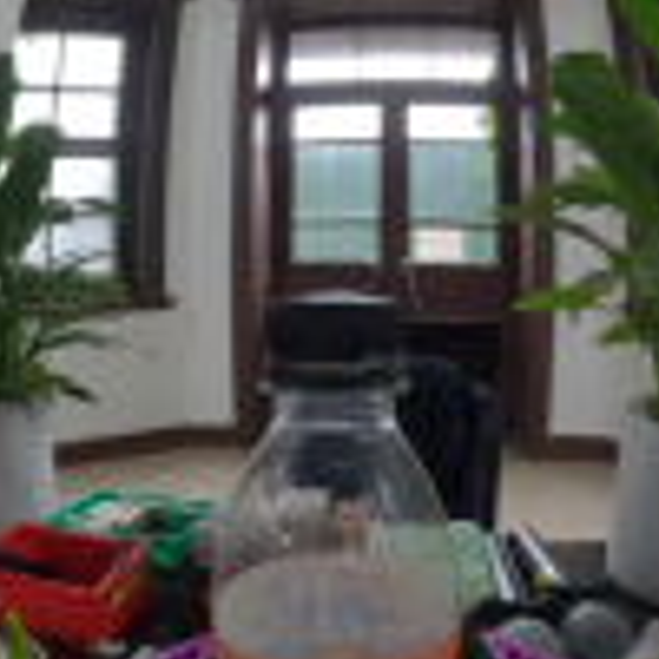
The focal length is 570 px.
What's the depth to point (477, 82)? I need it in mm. 3385 mm
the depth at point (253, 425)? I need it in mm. 3482 mm
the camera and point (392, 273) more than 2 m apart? yes
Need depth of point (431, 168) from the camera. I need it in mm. 3503 mm
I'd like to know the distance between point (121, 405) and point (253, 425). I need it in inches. 32.4 in
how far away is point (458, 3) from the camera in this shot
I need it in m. 3.186 m
